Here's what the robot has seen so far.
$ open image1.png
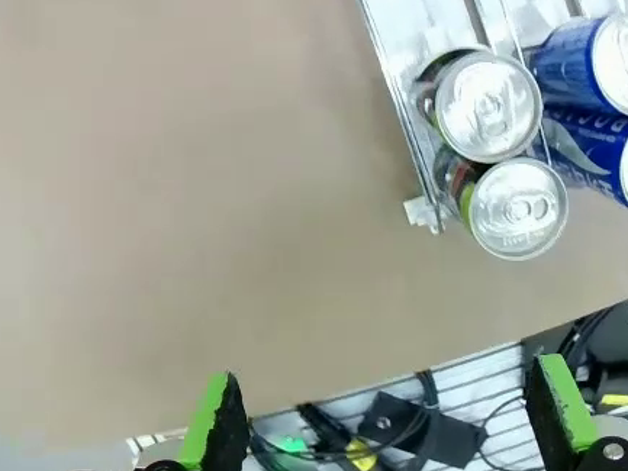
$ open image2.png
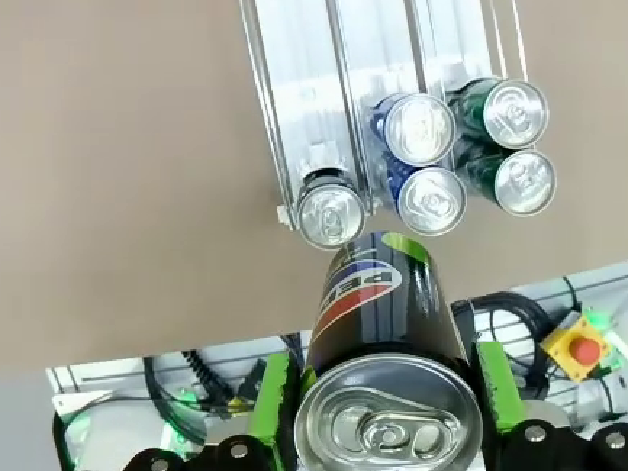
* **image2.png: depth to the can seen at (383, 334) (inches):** 5.4
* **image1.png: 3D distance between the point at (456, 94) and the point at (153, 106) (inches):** 9.1
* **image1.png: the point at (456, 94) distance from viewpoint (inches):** 9.3
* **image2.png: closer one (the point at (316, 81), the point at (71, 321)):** point at (316, 81)
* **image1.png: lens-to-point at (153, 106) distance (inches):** 14.5
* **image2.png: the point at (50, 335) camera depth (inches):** 22.1
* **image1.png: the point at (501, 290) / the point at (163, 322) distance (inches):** 10.8
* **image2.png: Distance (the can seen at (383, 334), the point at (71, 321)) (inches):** 20.4
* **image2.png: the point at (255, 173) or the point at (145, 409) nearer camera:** point at (255, 173)
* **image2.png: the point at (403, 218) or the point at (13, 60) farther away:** point at (13, 60)
